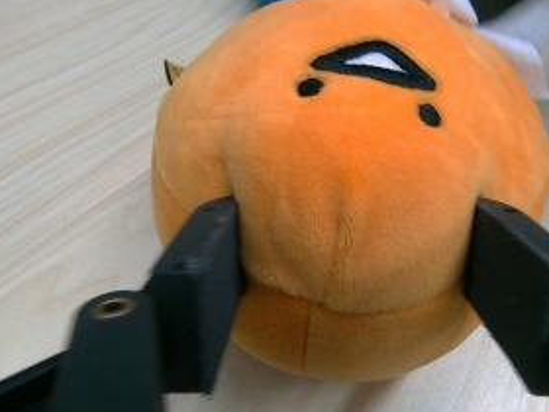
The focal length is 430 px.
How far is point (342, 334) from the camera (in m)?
0.081
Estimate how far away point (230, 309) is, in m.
0.077
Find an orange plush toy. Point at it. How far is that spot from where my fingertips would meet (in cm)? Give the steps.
Where the fingertips would meet: at (351, 226), depth ≈ 11.4 cm
Orange plush toy: at (348, 114), depth ≈ 8.1 cm
Ahead = object depth − fingertip depth = 8.1 − 11.4 = -3.3 cm
Right of the fingertips ≈ -0.3 cm
Down from the fingertips ≈ -2.3 cm
Straight-line distance = √(ahead² + right² + down²) = √((-3.3)² + (-0.3)² + (-2.3)²) = 4.0 cm
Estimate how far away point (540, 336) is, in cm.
6.8
